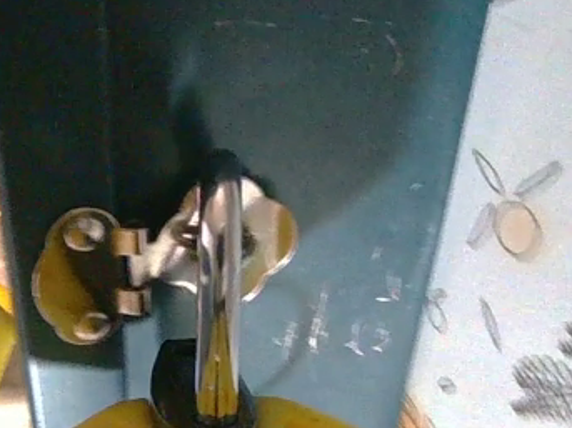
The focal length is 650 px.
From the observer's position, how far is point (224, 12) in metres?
0.096

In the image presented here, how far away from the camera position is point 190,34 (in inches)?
3.78

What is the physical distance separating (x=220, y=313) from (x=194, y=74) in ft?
0.124

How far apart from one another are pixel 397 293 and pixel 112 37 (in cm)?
7.6

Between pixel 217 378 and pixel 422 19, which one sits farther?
pixel 422 19

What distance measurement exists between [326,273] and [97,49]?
6.0 cm

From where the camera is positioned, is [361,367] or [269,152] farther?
[361,367]

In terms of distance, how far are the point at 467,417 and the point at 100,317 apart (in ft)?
0.237

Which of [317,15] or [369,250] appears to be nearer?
[317,15]

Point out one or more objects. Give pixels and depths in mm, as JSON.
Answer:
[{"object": "padlock", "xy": [222, 273], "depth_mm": 85}, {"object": "brass hasp", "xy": [89, 273], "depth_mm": 105}]

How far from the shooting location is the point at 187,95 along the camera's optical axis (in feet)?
0.328

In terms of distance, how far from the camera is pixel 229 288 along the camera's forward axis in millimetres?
85

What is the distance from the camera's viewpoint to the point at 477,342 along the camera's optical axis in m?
0.126

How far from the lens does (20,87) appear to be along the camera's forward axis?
0.090 meters

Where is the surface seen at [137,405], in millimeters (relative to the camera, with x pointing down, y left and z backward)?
(26, 20, -86)

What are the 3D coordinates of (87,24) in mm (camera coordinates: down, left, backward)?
(-27, 29, -90)

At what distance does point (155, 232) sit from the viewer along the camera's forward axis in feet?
0.348

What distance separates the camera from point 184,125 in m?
0.102
